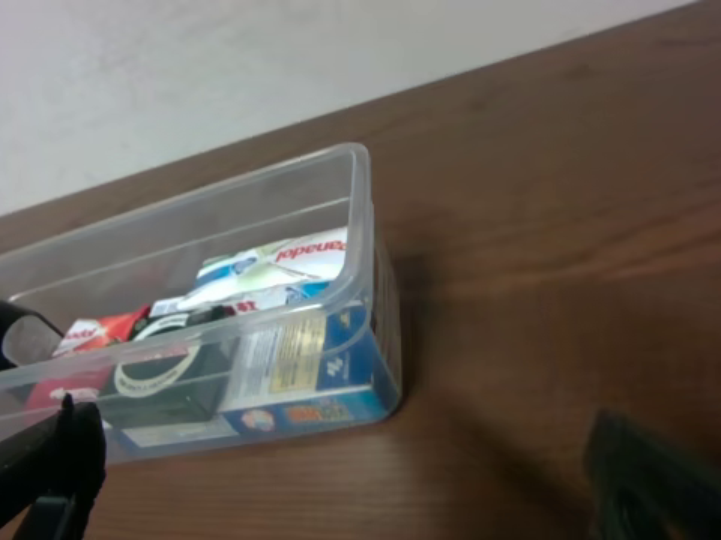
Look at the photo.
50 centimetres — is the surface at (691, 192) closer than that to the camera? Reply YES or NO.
YES.
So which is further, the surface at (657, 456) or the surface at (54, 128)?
In terms of distance to the camera, between the surface at (657, 456) and the surface at (54, 128) the larger belongs to the surface at (54, 128).
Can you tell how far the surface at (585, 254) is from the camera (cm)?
From where the picture was taken, the surface at (585, 254) is about 28.7 centimetres away.
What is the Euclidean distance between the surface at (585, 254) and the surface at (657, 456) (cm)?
The distance of the surface at (585, 254) from the surface at (657, 456) is about 23.0 centimetres.
